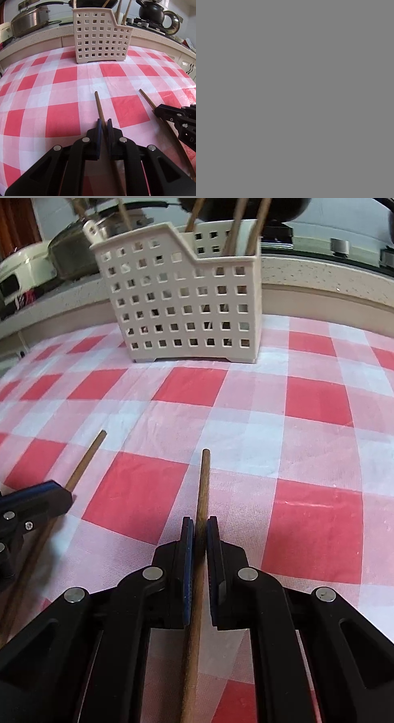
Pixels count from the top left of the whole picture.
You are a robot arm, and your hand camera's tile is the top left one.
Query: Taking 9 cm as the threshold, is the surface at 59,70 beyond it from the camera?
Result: yes
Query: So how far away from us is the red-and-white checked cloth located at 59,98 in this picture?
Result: 16 cm
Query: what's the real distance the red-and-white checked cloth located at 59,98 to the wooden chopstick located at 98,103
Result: 7 cm
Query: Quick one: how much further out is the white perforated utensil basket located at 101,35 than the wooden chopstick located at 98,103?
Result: 3 cm
